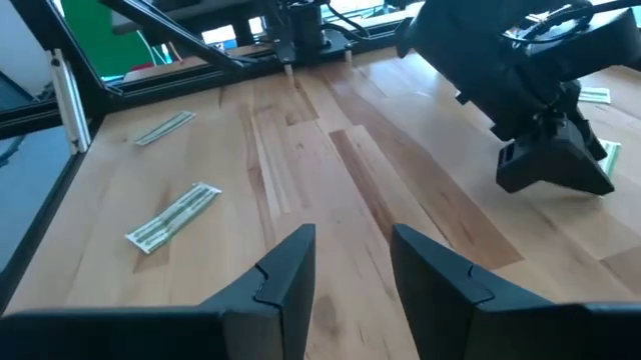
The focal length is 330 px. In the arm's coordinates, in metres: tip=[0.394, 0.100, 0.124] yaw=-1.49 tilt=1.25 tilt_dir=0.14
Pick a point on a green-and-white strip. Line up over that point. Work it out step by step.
Green-and-white strip: at (156, 231)
Where the gripper would land: below the image
Error right in the image ≈ -0.197 m
Error up in the image ≈ 0.134 m
Image right, in the arm's axes = (cos(yaw), sin(yaw)) = (cos(-1.49), sin(-1.49)) = (0.081, -0.997)
Image up, in the arm's axes = (-sin(yaw), cos(yaw)) = (0.997, 0.081)
Move = error right × image right + error up × image up = -0.197 × (0.081, -0.997) + 0.134 × (0.997, 0.081) = (0.118, 0.207) m
Goal = tip + move = (0.394, 0.100) + (0.118, 0.207) = (0.512, 0.307) m
Length of the move = √(0.118² + 0.207²) = 0.238 m
Lined up before moving (within 0.02 m)? 0.238 ≥ 0.02, so no
